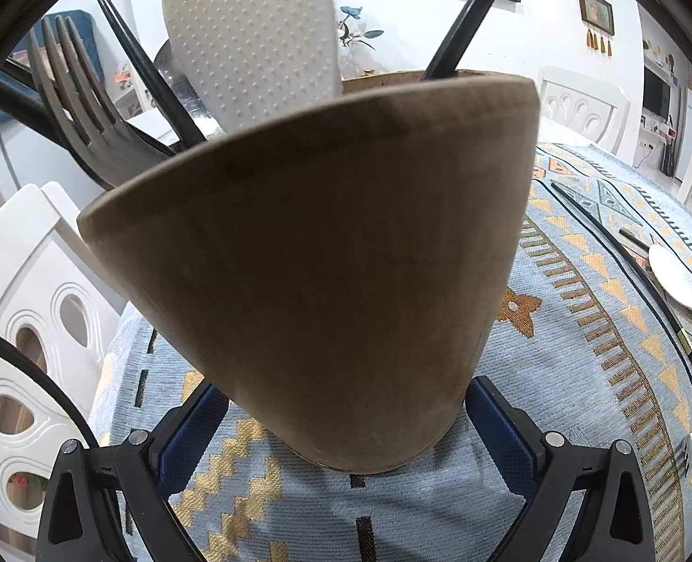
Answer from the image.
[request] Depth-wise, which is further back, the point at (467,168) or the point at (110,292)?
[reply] point at (110,292)
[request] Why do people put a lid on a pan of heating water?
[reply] To make it boil faster
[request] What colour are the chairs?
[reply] The chairs are white.
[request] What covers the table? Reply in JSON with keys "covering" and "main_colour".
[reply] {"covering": "patterned tablecloth", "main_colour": "blue"}
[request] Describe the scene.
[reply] A gripper's two jaws are around a brown, tapered container holding a fork and other utensils. It is over a table with a patterned cloth, where a spoon and other items lie to the right. White chairs and a white wall with a hanging picture are in the background.
